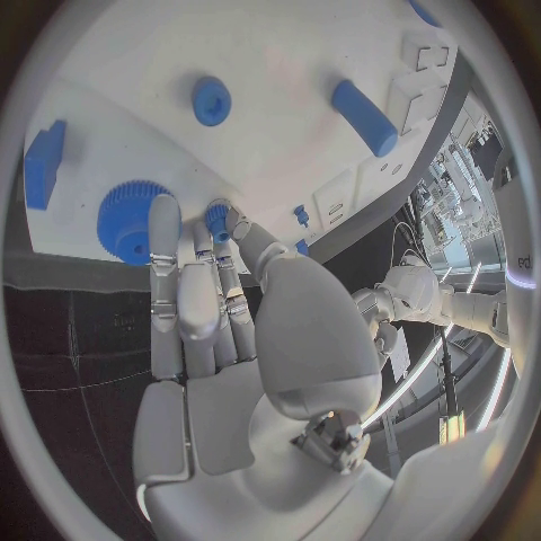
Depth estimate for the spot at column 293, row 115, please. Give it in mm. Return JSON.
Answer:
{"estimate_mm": 78}
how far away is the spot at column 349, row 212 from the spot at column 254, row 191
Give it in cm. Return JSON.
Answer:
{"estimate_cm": 24.1}
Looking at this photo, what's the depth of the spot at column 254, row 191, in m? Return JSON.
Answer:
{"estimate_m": 0.131}
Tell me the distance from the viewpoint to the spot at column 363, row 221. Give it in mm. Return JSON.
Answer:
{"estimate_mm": 403}
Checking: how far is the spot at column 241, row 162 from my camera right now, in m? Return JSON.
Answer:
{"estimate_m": 0.100}
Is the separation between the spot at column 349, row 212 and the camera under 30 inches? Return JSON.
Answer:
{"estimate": true}
